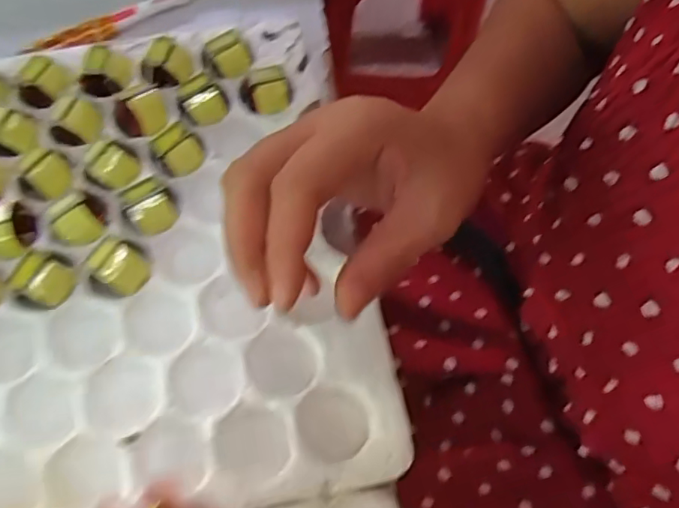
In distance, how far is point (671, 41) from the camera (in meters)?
0.237

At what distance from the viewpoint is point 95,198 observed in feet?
0.986

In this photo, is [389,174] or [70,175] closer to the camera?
[389,174]

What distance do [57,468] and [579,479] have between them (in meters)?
0.302

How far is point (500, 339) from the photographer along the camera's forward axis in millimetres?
375

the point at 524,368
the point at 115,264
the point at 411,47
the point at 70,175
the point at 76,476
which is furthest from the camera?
the point at 411,47

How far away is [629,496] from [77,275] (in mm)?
285

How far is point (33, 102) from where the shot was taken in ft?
1.056

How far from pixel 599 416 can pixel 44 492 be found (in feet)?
0.851

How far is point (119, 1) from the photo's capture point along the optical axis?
438 mm

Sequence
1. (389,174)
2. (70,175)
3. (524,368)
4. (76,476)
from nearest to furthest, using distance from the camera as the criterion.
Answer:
(389,174) → (76,476) → (70,175) → (524,368)

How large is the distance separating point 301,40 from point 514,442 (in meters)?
0.295

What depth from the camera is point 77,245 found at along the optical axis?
28.6 centimetres

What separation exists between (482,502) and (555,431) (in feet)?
0.226

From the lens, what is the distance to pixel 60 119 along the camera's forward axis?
0.305m

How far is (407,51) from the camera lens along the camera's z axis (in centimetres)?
129.4

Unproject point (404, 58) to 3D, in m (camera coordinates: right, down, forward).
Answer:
(0.148, -0.454, 1.283)

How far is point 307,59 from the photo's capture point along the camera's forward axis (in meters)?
0.344

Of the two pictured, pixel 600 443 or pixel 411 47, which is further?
pixel 411 47

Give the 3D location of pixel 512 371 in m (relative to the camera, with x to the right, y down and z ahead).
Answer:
(0.111, 0.075, 0.363)

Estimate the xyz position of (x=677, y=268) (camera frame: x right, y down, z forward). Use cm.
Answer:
(14.0, 0.6, 23.9)

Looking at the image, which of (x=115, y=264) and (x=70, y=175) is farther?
(x=70, y=175)

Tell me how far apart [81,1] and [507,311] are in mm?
406
